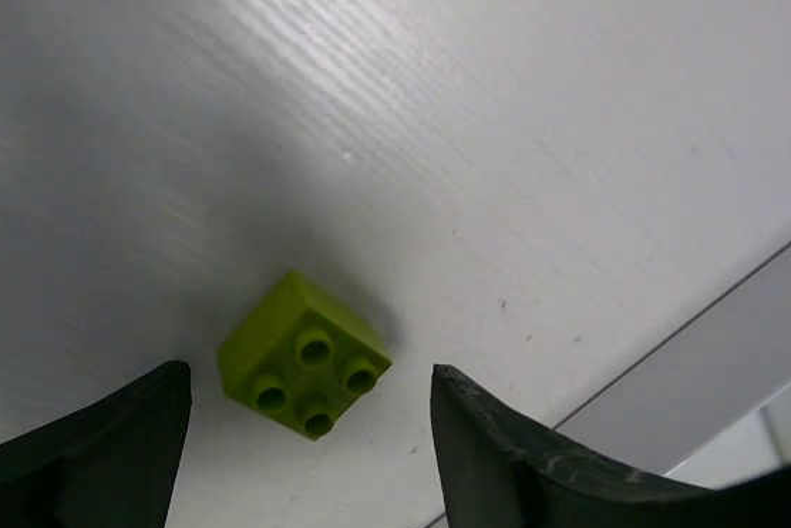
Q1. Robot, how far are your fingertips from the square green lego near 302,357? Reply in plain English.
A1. Distance from the claw tips to the square green lego near 302,357 is estimated at 1.9 centimeters.

